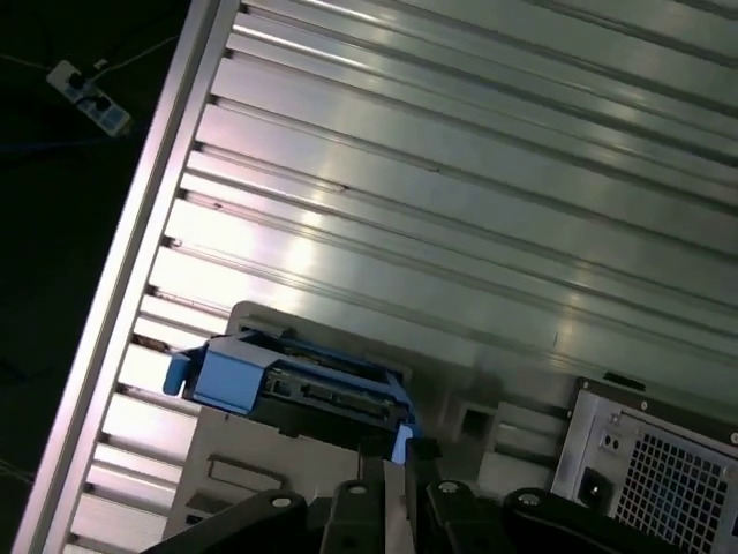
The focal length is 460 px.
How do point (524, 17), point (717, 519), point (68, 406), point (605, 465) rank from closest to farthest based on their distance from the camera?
point (717, 519) → point (605, 465) → point (68, 406) → point (524, 17)

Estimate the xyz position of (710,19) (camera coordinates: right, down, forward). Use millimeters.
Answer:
(287, -219, 378)

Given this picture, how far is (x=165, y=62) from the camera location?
3.947 ft

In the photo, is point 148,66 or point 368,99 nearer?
point 368,99

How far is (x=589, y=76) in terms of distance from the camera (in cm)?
37.5

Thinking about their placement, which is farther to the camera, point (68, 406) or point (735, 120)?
point (735, 120)

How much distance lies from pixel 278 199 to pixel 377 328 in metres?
0.130

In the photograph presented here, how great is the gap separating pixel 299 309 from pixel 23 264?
3.829 feet

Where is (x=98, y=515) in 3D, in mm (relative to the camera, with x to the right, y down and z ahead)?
(-207, 180, 349)

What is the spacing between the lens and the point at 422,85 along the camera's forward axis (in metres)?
0.373

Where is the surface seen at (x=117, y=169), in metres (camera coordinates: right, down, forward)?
(-0.652, -0.296, 1.187)

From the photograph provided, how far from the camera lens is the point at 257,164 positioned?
0.370 metres

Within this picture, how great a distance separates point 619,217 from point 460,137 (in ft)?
0.477

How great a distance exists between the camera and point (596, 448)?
1.091 ft

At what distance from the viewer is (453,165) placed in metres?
0.370

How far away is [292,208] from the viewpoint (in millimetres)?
366

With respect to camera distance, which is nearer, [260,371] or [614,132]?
[260,371]

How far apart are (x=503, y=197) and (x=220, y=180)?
8.96 inches

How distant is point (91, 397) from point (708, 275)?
507mm

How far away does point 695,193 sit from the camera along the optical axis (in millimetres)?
374

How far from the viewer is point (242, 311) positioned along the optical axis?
35.4cm

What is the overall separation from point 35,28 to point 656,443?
1590 mm

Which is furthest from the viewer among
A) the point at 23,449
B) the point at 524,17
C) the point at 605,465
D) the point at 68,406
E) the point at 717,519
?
the point at 23,449
